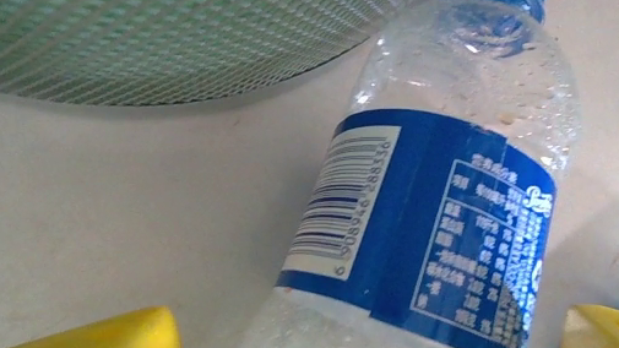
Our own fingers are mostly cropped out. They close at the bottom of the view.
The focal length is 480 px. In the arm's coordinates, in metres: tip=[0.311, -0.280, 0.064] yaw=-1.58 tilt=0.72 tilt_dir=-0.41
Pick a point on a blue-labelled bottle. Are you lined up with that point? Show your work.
Blue-labelled bottle: at (446, 227)
Spot straight below the gripper: (369, 331)
Offset right in the image ≈ 0.011 m
Offset up in the image ≈ 0.020 m
Image right, in the arm's axes = (cos(yaw), sin(yaw)) = (cos(-1.58), sin(-1.58)) = (-0.009, -1.000)
Image up, in the arm's axes = (-sin(yaw), cos(yaw)) = (1.000, -0.009)
Move = offset right × image right + offset up × image up = 0.011 × (-0.009, -1.000) + 0.020 × (1.000, -0.009) = (0.020, -0.011) m
New position = tip + move = (0.311, -0.280) + (0.020, -0.011) = (0.331, -0.291) m
Distance to move = √(0.020² + (-0.011)²) = 0.023 m
Lined up (within 0.02 m)? 0.023 ≥ 0.02, so no
